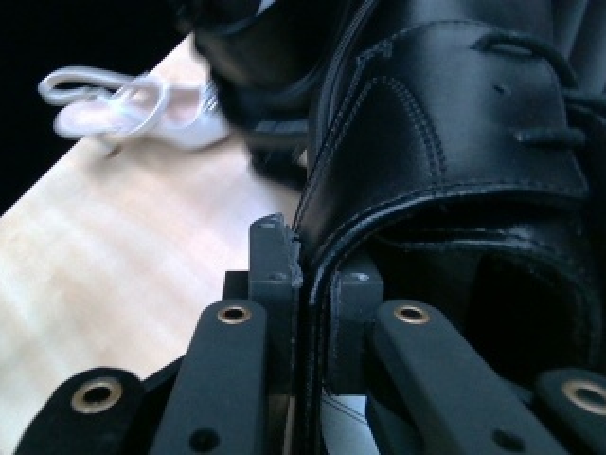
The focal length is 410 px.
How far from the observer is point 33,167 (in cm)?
53.9

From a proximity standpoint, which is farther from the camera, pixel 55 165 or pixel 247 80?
pixel 55 165

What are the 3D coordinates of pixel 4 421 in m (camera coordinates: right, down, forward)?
(-0.269, 0.176, 0.344)

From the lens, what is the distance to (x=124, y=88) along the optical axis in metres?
0.436

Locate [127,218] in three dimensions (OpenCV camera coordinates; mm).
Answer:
(-188, -9, 425)

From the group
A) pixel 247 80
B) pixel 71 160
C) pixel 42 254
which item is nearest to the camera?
pixel 247 80

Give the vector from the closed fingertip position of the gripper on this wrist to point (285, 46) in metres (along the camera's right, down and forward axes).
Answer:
(-0.008, -0.111, 0.119)

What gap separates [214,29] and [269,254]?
0.569 ft

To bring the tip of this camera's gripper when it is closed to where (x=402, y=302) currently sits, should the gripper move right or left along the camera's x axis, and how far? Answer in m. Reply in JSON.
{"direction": "right", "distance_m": 0.021}

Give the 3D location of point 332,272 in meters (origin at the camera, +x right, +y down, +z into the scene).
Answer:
(0.006, 0.009, 0.085)

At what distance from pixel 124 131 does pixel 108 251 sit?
128 mm

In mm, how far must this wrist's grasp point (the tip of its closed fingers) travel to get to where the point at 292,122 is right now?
189

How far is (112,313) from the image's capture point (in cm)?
37.2

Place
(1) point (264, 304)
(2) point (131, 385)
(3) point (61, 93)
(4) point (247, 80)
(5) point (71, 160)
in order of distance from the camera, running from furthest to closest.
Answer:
(5) point (71, 160) → (3) point (61, 93) → (4) point (247, 80) → (1) point (264, 304) → (2) point (131, 385)

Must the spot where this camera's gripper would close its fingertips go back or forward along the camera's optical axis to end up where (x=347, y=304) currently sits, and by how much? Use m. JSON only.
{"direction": "back", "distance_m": 0.031}

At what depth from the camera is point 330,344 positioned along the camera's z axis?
3.32 inches

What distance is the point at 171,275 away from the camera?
0.378 meters

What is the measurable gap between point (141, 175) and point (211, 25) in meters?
0.274

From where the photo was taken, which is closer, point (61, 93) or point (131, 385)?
point (131, 385)

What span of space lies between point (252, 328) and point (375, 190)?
39 millimetres

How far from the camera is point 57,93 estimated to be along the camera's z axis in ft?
1.279

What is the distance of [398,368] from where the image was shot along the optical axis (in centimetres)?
6.5

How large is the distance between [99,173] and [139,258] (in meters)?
0.146

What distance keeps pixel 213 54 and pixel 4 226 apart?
1.305 ft

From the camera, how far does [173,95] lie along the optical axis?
1.484ft

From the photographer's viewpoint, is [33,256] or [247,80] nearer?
[247,80]

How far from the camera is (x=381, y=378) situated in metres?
0.074
